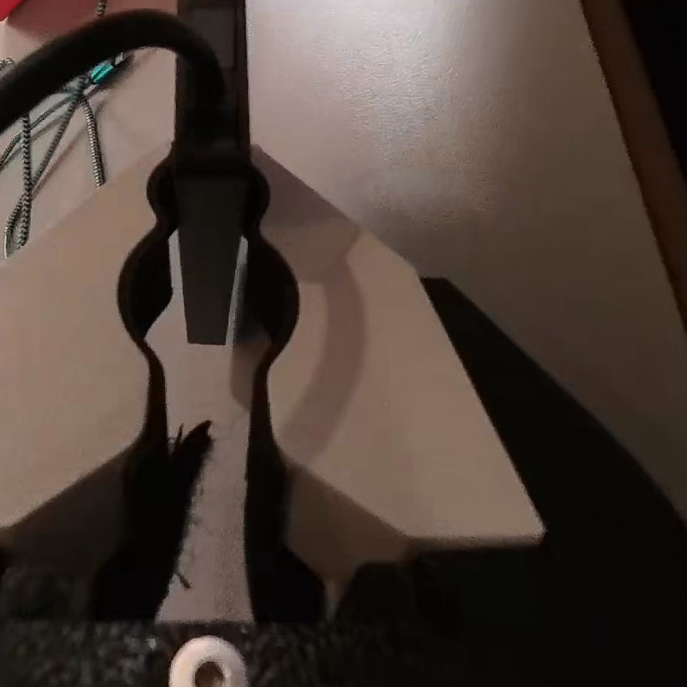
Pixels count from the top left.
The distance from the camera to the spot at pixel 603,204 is 130 mm.
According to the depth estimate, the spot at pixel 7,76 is 66 mm from the camera.
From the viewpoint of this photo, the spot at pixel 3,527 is 63 mm away.
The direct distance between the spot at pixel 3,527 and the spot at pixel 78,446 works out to 11 mm.
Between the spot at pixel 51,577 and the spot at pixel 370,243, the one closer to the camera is the spot at pixel 51,577.
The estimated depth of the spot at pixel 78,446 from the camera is 71 mm.
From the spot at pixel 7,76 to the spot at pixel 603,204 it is 104 mm.
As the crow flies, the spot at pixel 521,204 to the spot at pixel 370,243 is 49 mm.
